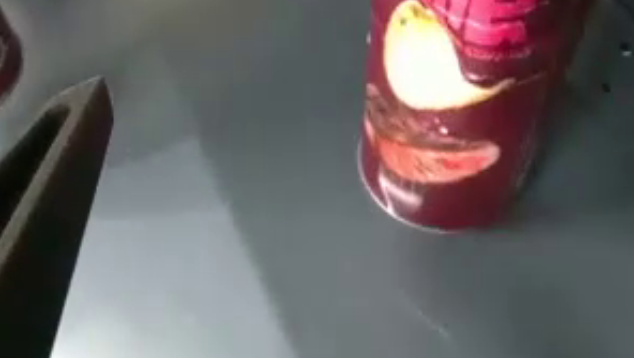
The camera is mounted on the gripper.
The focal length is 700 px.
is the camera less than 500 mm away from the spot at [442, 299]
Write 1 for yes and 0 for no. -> 1
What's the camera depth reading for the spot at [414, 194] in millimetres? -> Approx. 250 mm.
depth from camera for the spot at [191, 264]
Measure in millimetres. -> Approx. 274 mm.
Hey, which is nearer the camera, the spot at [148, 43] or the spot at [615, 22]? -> The spot at [615, 22].
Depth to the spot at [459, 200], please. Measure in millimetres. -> Approx. 243 mm.
